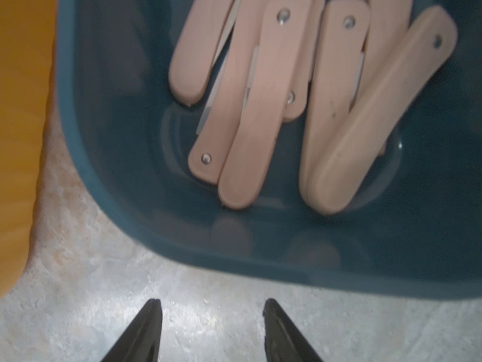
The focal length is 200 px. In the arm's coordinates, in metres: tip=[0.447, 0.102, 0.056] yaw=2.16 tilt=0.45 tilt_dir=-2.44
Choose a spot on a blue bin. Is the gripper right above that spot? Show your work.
Blue bin: at (416, 239)
Where the gripper would land: (215, 272)
Offset right in the image ≈ 0.080 m
Offset up in the image ≈ 0.034 m
Image right, in the arm's axes = (cos(yaw), sin(yaw)) = (cos(2.16), sin(2.16)) = (-0.556, 0.831)
Image up, in the arm's axes = (-sin(yaw), cos(yaw)) = (-0.831, -0.556)
Move = offset right × image right + offset up × image up = 0.080 × (-0.556, 0.831) + 0.034 × (-0.831, -0.556) = (-0.073, 0.048) m
Target = tip + move = (0.447, 0.102) + (-0.073, 0.048) = (0.374, 0.150) m
Distance to move = √((-0.073)² + 0.048²) = 0.087 m
Lined up (within 0.02 m)? 0.087 ≥ 0.02, so no
